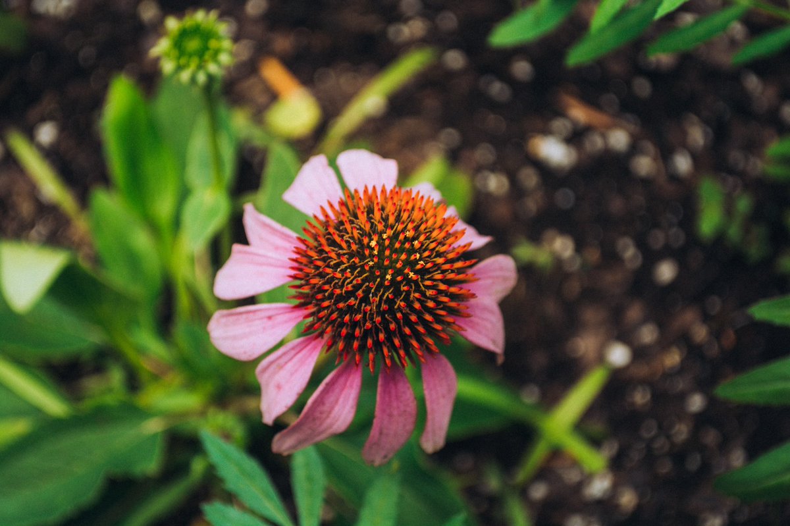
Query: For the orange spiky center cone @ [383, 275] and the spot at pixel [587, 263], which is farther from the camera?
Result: spot at pixel [587, 263]
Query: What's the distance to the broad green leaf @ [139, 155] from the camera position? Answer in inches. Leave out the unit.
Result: 10.3
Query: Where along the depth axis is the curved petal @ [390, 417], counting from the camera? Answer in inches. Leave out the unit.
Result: 7.3
